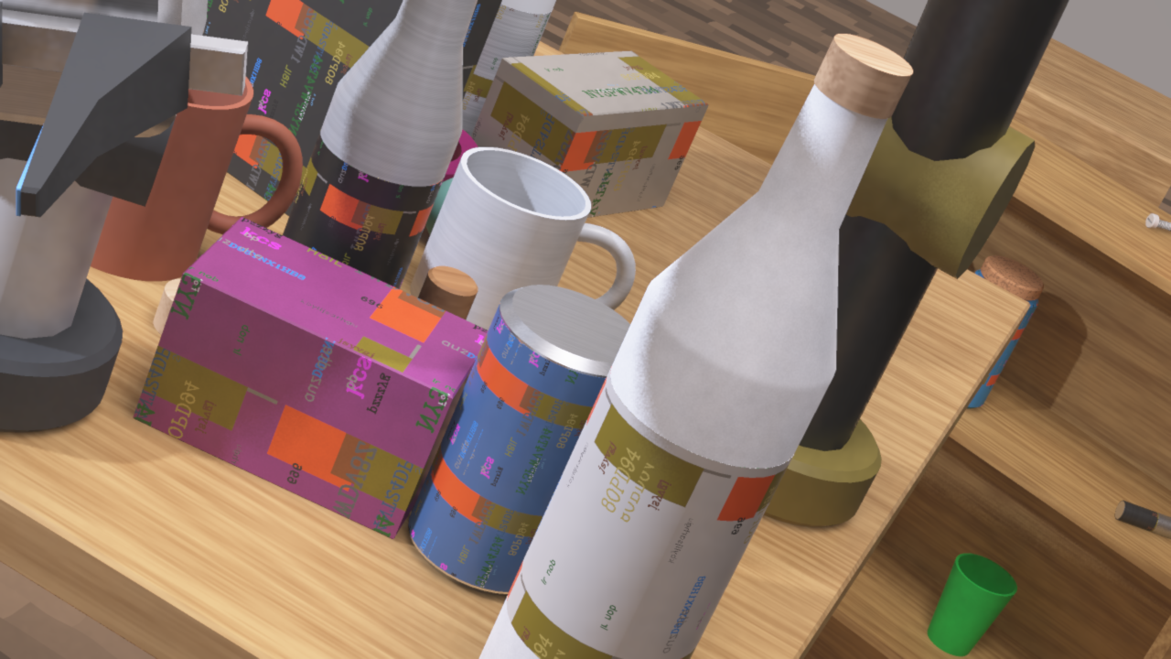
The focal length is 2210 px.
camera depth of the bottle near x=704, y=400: 79 cm
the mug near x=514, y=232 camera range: 111 cm
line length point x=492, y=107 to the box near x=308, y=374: 41 cm
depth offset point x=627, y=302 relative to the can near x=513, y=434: 35 cm
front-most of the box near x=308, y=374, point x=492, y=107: the box near x=308, y=374
